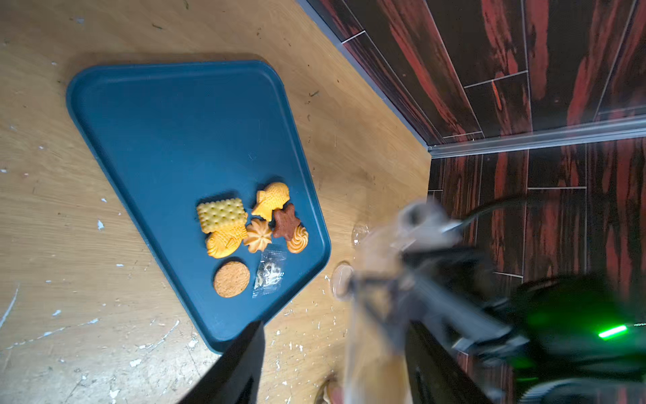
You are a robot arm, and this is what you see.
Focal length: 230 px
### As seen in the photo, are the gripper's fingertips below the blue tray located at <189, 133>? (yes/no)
Yes.

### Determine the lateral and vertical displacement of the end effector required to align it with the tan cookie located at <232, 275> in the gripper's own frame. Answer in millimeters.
123 mm to the left, 113 mm down.

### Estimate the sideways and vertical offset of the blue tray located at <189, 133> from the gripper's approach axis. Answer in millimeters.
157 mm to the left, 40 mm up.

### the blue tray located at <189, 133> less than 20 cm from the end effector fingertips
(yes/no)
No.

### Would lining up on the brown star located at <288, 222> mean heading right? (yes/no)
No.

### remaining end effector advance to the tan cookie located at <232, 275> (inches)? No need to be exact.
6 in.

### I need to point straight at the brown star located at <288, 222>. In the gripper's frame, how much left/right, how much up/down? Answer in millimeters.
62 mm to the left, 83 mm down.

